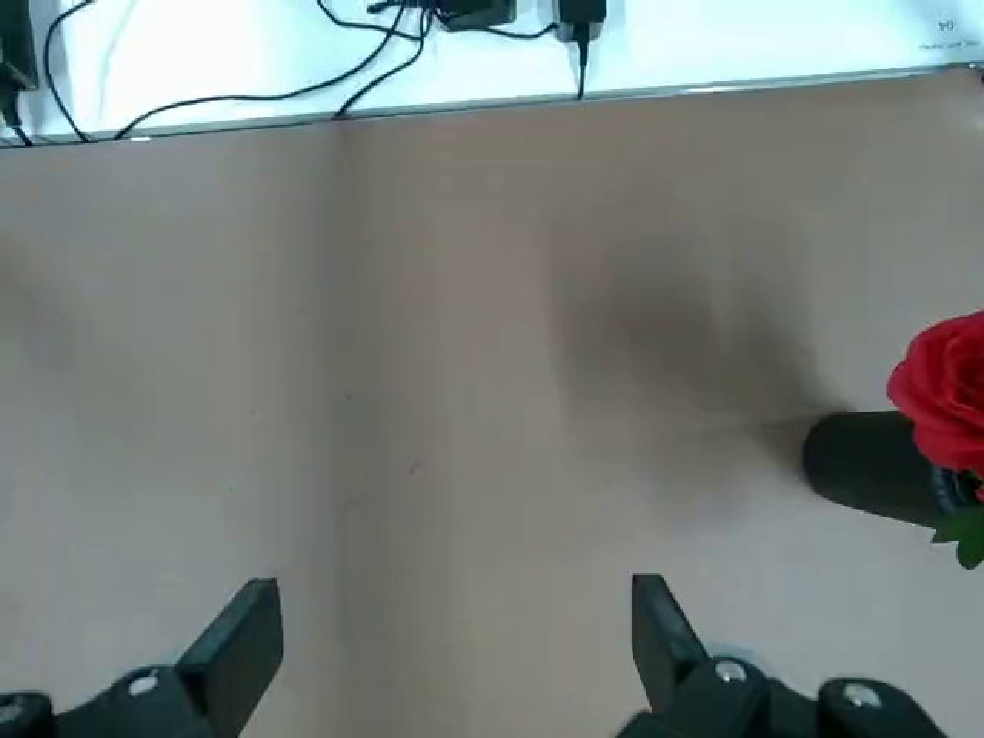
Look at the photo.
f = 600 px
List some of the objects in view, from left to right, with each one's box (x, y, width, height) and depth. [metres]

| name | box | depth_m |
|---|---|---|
| black vase | [803, 411, 175, 116] | 0.506 |
| red rose | [887, 311, 97, 163] | 0.317 |

